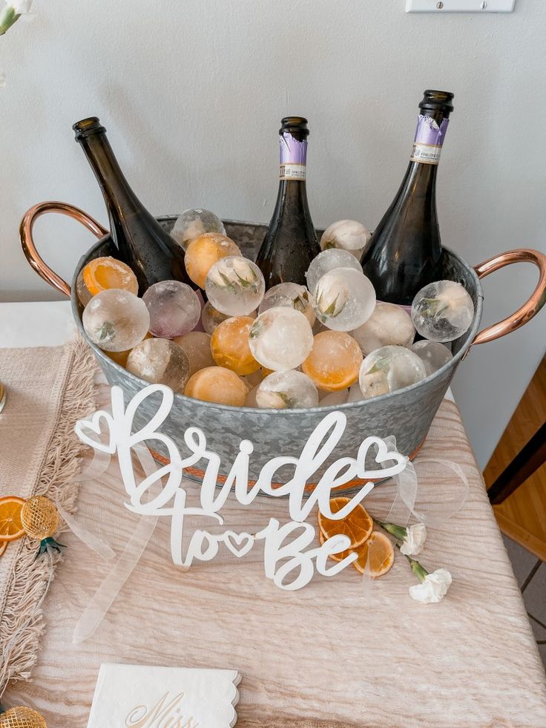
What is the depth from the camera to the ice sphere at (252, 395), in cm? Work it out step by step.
Edges: (253, 386), (252, 407)
Real size across the line of sight: about 2.0 cm
Size in the image = sqrt((253 - 252)^2 + (407 - 386)^2) = 21 px
Focal length: about 480 px
Distance = focal length * real size / size in the image = 480 * 2.0 / 21 = 45.7 cm
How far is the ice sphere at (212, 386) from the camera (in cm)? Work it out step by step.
Edges: (188, 379), (248, 392)
Real size across the line of sight: about 5.4 cm
Size in the image = sqrt((248 - 188)^2 + (392 - 379)^2) = 61 px
Distance = focal length * real size / size in the image = 480 * 5.4 / 61 = 42.5 cm
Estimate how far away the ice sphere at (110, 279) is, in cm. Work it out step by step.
Edges: (76, 289), (136, 277)
Real size across the line of sight: about 6.0 cm
Size in the image = sqrt((136 - 76)^2 + (289 - 277)^2) = 61 px
Distance = focal length * real size / size in the image = 480 * 6.0 / 61 = 47.2 cm
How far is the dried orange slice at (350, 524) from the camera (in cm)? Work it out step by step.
Edges: (317, 521), (373, 522)
Real size across the line of sight: about 5.4 cm
Size in the image = sqrt((373 - 317)^2 + (522 - 521)^2) = 56 px
Distance = focal length * real size / size in the image = 480 * 5.4 / 56 = 46.3 cm
